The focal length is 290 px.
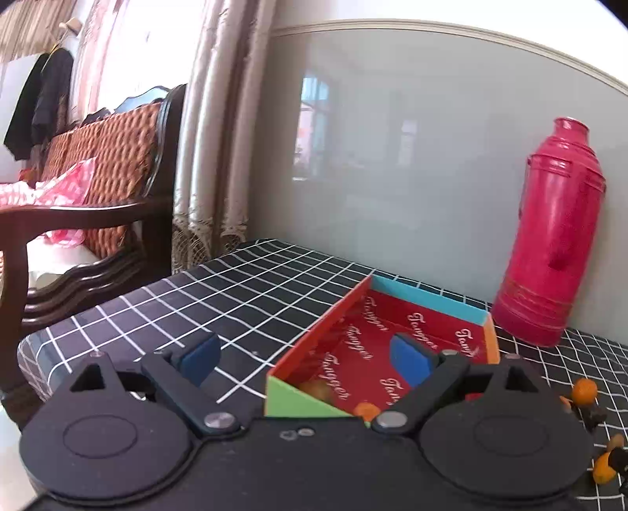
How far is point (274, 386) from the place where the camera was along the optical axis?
17.2 cm

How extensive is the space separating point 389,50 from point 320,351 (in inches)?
23.07

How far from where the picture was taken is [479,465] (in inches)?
1.56

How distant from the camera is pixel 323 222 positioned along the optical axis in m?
0.629

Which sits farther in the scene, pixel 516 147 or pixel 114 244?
pixel 114 244

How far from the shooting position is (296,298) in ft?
1.325

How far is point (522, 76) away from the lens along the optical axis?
1.158 ft

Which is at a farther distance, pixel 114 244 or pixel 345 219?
pixel 114 244

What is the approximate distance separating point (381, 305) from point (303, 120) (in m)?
0.449

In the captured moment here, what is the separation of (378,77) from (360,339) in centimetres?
50.6

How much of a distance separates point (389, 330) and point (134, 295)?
1.095 ft

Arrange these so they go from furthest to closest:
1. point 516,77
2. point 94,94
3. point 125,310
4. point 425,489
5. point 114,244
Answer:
1. point 94,94
2. point 114,244
3. point 516,77
4. point 125,310
5. point 425,489

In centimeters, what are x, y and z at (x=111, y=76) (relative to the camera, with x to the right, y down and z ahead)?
(-109.5, -105.8, 108.6)

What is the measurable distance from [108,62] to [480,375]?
6.650ft

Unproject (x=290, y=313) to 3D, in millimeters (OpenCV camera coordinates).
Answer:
(-22, 58, 363)

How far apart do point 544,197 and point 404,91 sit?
337 millimetres

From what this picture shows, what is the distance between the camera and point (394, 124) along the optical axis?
0.508 metres

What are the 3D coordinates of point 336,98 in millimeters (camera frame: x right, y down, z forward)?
(61, -358, 547)

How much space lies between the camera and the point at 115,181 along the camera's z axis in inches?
27.28

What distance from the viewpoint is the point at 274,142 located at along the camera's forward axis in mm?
640

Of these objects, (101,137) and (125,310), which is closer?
(125,310)

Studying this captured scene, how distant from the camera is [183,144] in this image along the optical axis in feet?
1.834

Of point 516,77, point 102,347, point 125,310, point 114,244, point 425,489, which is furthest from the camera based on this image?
point 114,244
